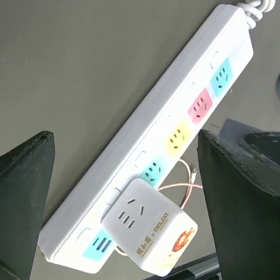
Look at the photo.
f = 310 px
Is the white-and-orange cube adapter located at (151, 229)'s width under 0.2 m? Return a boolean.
True
